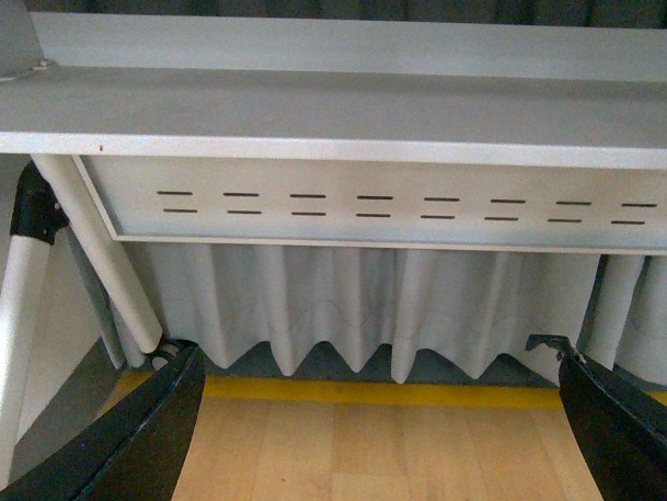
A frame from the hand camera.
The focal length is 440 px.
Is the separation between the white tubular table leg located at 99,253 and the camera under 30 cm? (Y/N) N.
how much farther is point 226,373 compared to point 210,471 ~16.8 cm.
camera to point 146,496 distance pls ~7.6 cm.
